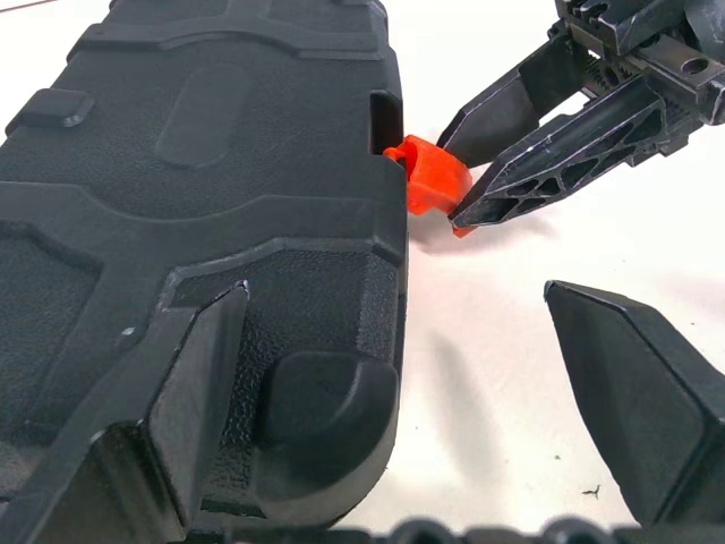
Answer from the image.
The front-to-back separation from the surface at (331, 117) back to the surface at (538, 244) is 5.1 centimetres.
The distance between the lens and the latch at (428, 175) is 16.4 centimetres.
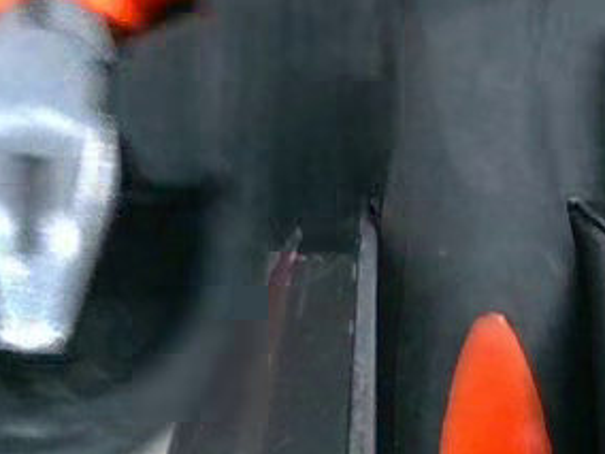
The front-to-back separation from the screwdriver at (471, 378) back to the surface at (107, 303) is 4.0 centimetres.
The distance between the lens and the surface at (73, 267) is 11.3 centimetres.
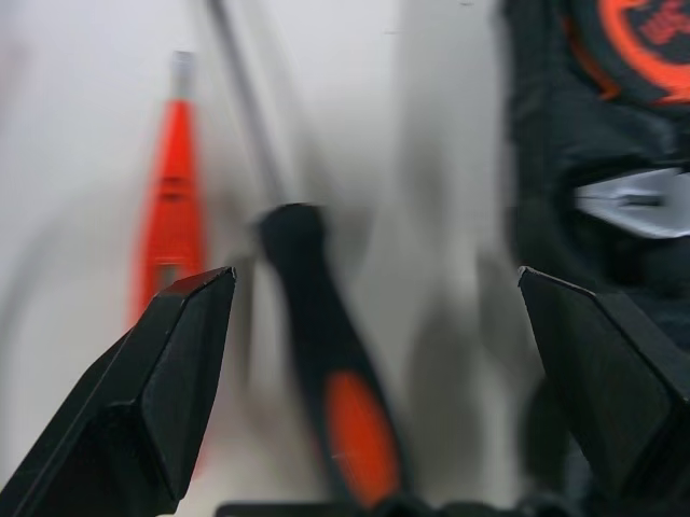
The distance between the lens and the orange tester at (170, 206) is 11.3 centimetres.
